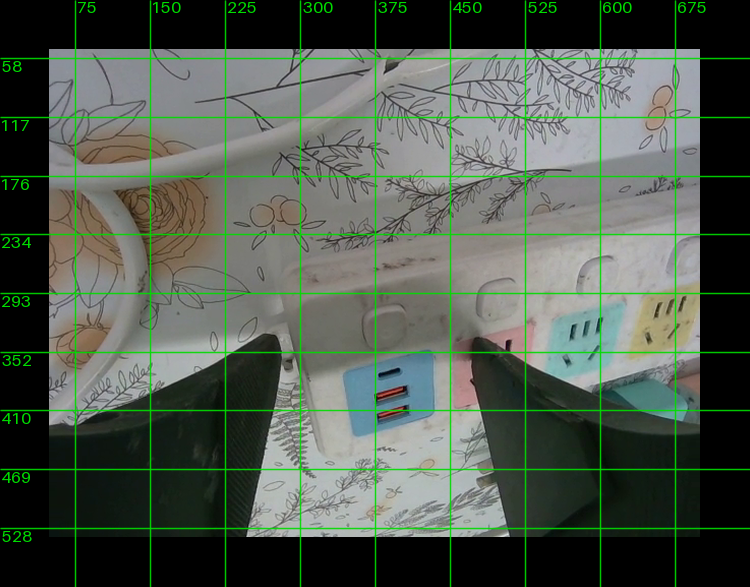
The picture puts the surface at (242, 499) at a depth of 0.108 m.
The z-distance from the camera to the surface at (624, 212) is 0.152 m.
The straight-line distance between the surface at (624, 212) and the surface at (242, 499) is 0.166 m.
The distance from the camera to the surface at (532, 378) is 0.099 m.
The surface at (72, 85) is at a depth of 0.108 m.
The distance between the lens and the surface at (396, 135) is 0.137 m.
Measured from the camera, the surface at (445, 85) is 0.133 m away.
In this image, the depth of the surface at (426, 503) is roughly 0.240 m.
